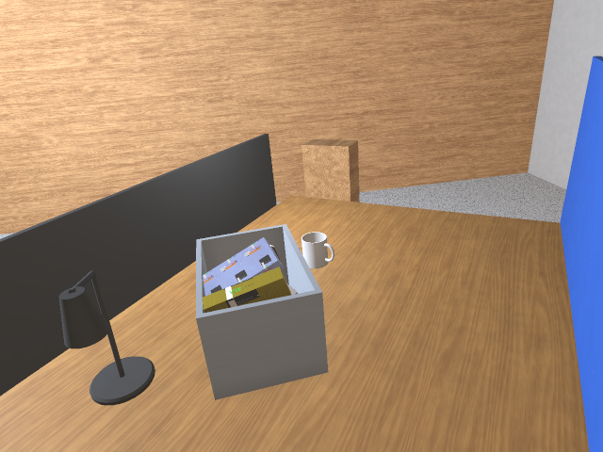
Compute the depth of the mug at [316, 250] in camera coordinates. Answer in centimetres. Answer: 133
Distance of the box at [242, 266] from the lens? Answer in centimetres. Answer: 95
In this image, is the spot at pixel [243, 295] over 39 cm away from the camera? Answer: yes
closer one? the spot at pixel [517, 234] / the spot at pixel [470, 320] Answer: spot at pixel [470, 320]
